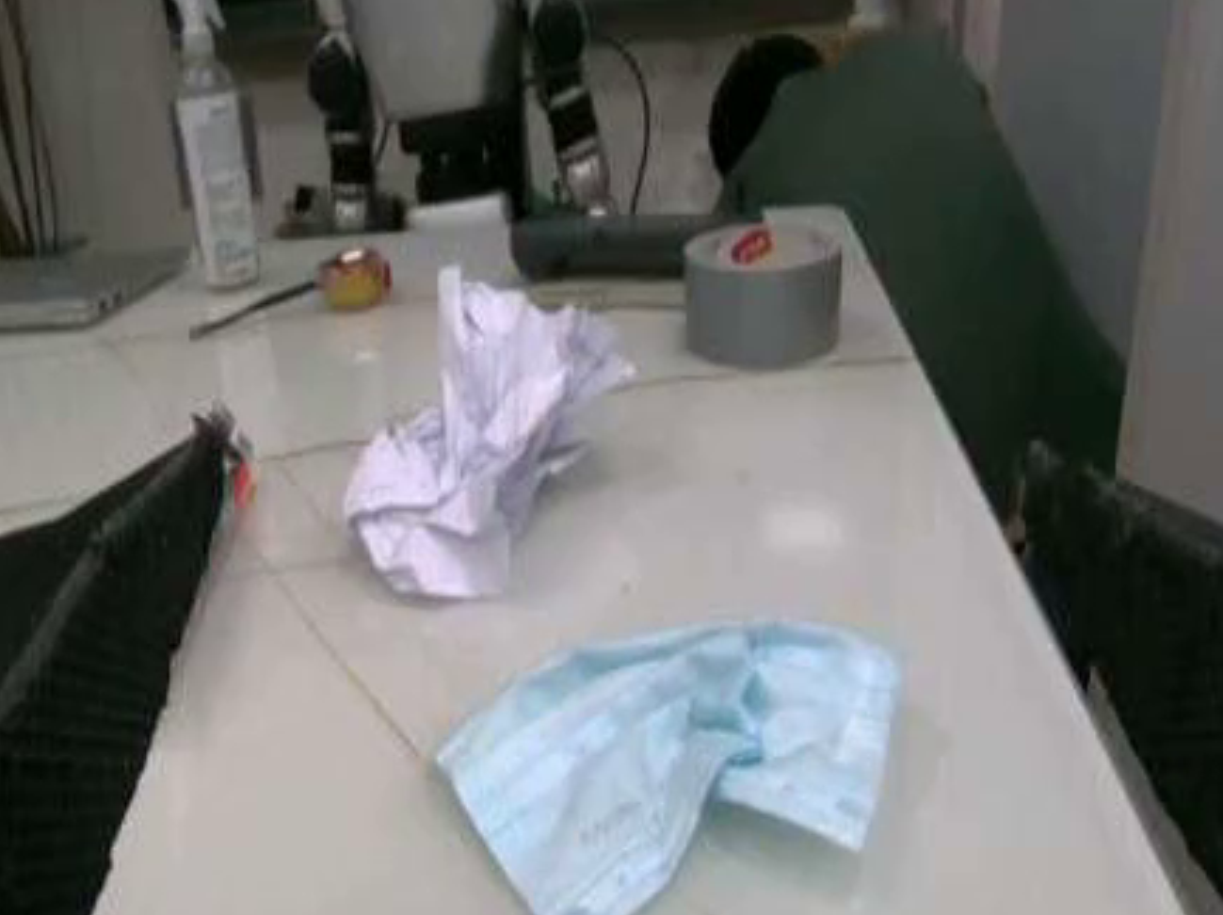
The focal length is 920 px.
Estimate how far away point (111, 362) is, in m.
0.740
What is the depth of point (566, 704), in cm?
31.8
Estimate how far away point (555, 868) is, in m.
0.275
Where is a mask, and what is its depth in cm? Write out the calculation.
Position in the image: (676, 758)
Edge pixels: (482, 843), (896, 678)
Apparent size = sqrt((896 - 482)^2 + (843 - 678)^2) = 446 px
True size ≈ 14.0 cm
Depth = focal length * true size / apparent size = 920 * 14.0 / 446 = 28.9 cm
